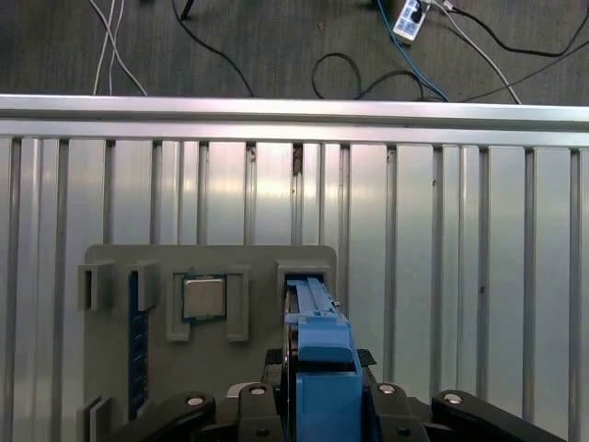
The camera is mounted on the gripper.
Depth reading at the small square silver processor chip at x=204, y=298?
Approx. 28.9 cm
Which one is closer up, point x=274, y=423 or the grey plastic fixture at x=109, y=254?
Point x=274, y=423
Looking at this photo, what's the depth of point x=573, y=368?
Approx. 30.9 cm
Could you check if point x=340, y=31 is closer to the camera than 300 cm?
Yes
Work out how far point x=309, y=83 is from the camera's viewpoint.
Approx. 116.3 cm
